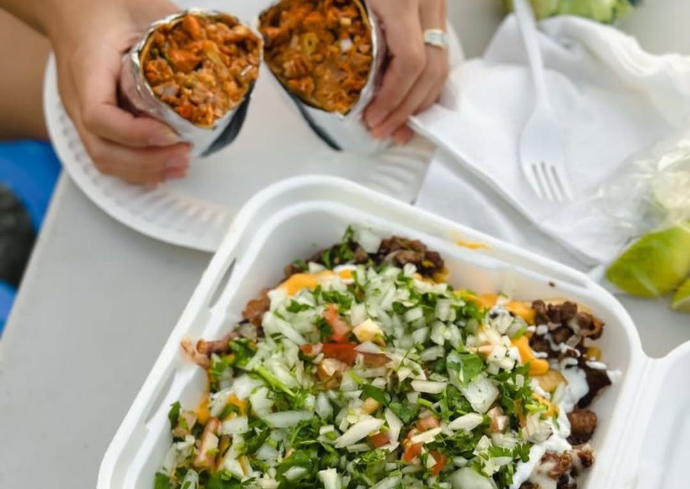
Quick check: width of the burrito wrapped in foil at column 194, row 75? Reply in plain English.
7.4 cm wide.

Jaw opening for the aluminum foil wrapper at column 164, row 112? Reply in plain English.
7.5 cm

Taking depth into account, what's the distance between the burrito wrapped in foil at column 194, row 75 and the aluminum foil wrapper at column 164, row 112? Reply in plain English.
The distance is about 2.8 cm.

